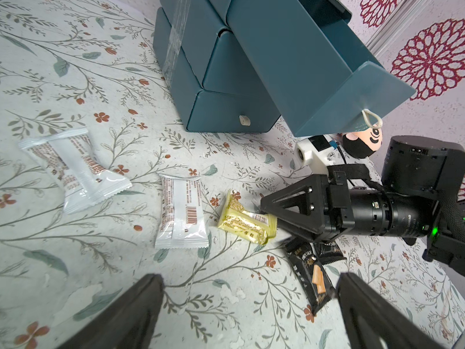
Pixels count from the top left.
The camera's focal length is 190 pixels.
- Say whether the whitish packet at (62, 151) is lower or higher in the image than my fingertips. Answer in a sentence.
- In the image, the whitish packet at (62, 151) appears higher than the fingertips.
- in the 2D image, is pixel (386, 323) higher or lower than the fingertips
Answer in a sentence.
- Pixel (386, 323) is lower in the 2D image.
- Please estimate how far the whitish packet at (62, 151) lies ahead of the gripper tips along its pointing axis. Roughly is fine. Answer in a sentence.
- The axial distance from the jaws to the whitish packet at (62, 151) is 4 inches.
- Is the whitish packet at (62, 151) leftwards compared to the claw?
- Yes.
